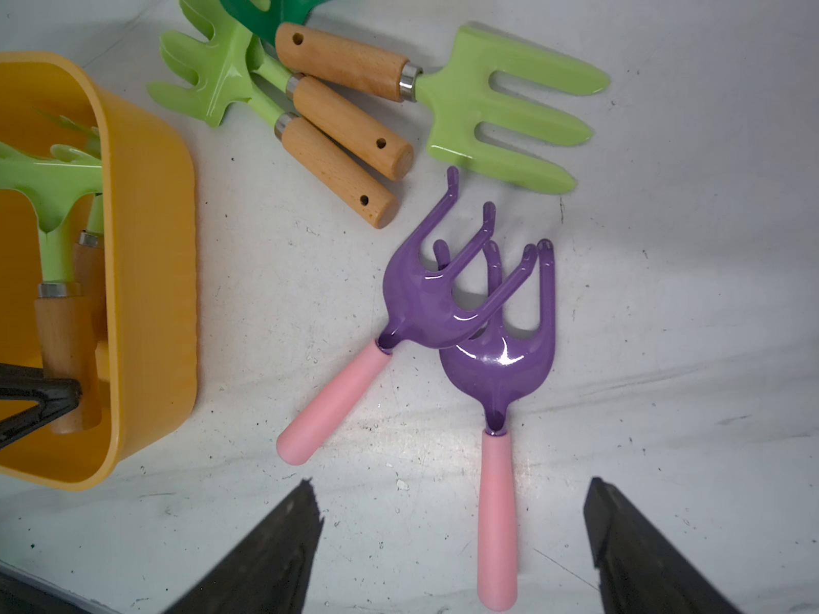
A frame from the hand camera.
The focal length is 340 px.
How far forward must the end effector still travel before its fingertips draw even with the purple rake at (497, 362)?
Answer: around 10.9 cm
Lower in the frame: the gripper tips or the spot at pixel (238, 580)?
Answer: the spot at pixel (238, 580)
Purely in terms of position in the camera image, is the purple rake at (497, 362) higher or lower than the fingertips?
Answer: higher
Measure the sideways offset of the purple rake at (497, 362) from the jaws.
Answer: 2.4 cm right
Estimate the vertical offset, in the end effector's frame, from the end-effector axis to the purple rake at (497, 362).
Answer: 3.3 cm down
